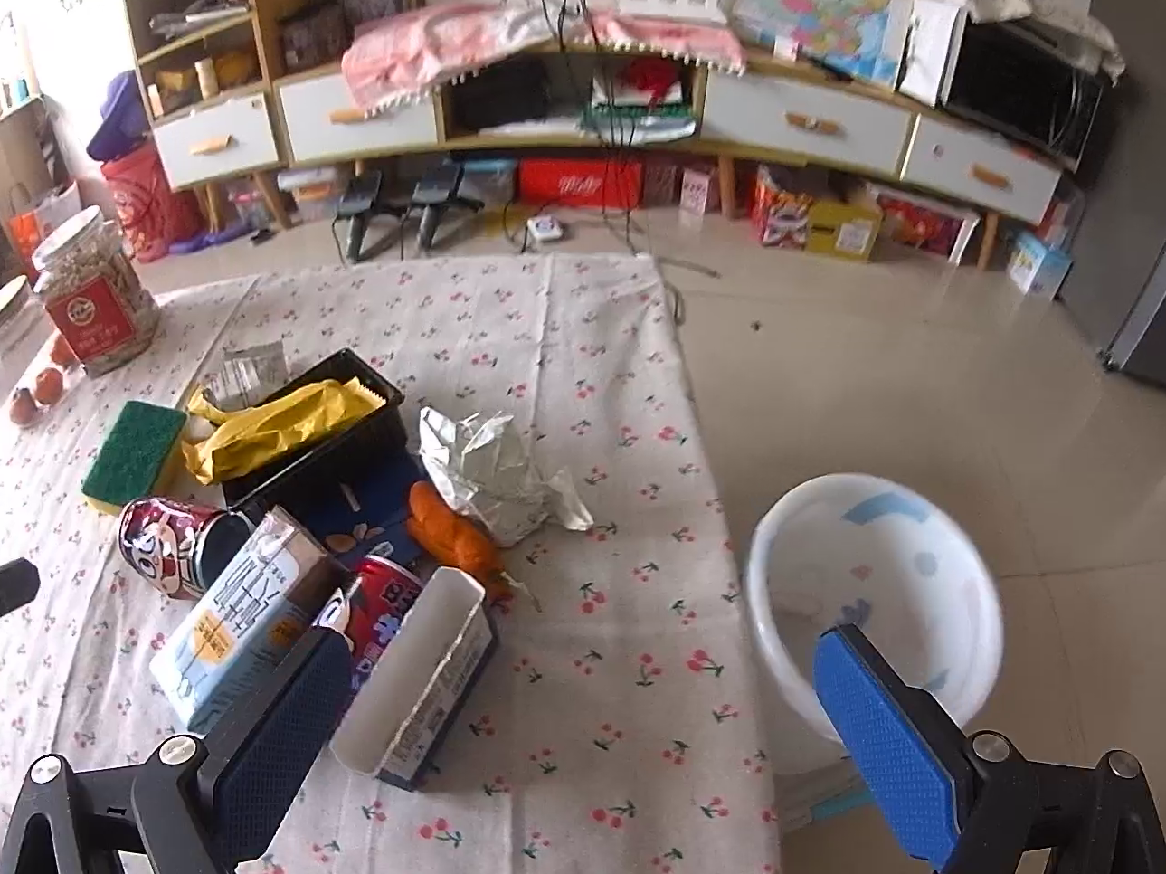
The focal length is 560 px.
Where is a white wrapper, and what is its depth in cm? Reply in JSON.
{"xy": [482, 470], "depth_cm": 27.1}
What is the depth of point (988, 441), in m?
0.795
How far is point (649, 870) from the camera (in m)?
0.202
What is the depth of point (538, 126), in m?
1.031
